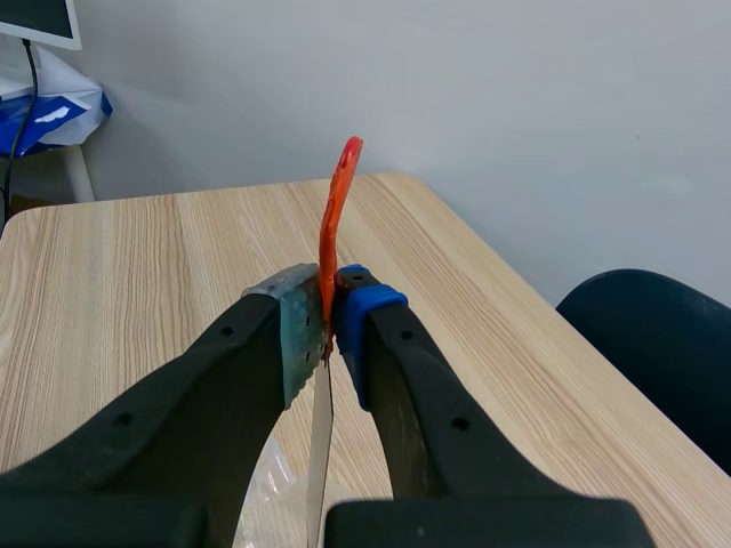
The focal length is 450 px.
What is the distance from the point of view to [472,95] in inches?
26.96

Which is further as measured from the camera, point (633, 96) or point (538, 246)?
point (538, 246)

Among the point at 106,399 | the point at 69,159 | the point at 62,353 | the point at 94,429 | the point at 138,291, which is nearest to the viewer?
the point at 94,429

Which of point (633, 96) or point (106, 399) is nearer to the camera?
point (106, 399)

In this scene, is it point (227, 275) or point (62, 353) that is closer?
point (62, 353)

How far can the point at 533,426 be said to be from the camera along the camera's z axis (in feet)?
1.333

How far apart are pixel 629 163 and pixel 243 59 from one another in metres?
0.636

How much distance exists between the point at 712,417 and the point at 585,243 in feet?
1.364

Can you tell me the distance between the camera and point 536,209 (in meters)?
0.775

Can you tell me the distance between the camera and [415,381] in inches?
2.93

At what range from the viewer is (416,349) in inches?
3.31

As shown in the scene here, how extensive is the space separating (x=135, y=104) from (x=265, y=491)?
774mm

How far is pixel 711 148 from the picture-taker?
65.7cm

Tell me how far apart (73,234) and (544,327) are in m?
0.583

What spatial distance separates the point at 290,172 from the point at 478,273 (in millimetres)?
417

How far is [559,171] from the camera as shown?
2.389ft

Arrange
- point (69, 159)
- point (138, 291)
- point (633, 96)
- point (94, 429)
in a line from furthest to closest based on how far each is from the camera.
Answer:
1. point (69, 159)
2. point (633, 96)
3. point (138, 291)
4. point (94, 429)

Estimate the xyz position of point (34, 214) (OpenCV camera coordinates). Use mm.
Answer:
(-442, -75, 578)

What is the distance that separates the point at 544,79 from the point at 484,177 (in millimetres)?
175

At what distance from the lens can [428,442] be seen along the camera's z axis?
2.44 inches

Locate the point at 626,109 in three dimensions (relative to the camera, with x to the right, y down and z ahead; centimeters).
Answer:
(37.3, -23.8, 65.0)

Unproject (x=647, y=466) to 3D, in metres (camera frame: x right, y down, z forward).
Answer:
(0.240, 0.171, 0.385)

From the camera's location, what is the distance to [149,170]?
2.875 ft
